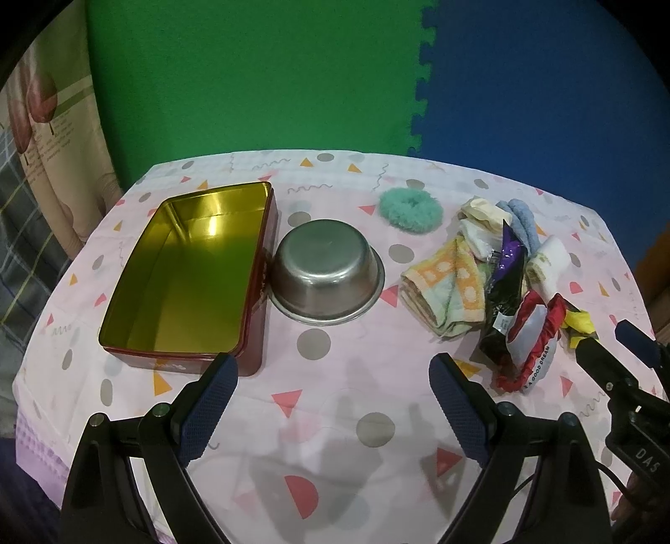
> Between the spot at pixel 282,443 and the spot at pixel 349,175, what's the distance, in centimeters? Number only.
38.6
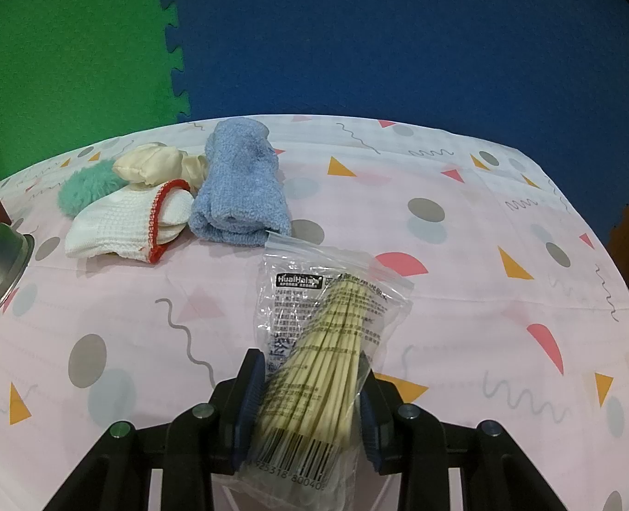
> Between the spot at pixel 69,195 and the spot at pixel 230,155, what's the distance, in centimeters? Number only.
18.1
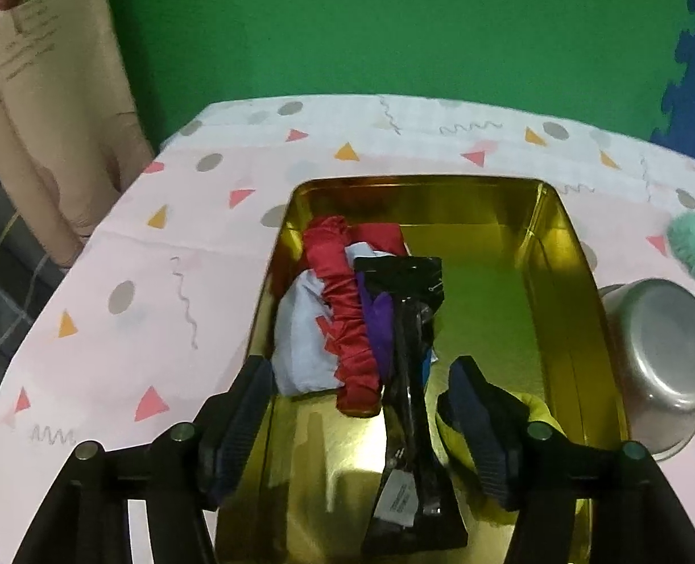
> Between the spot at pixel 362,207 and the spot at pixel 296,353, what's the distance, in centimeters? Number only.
11.0
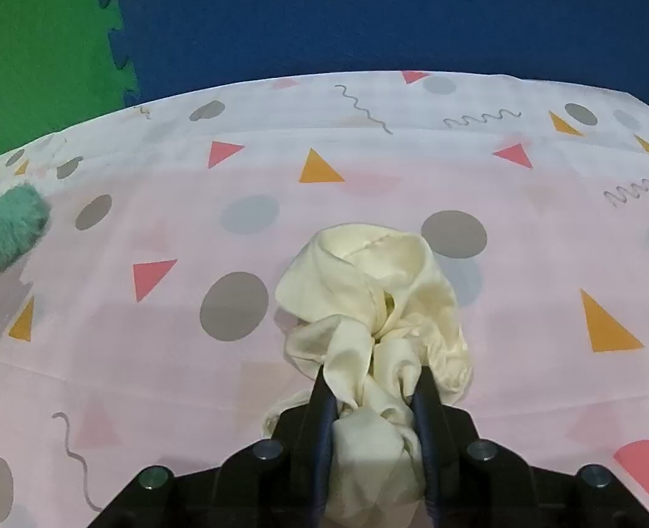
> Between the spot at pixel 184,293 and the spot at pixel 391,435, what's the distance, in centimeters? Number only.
11.4
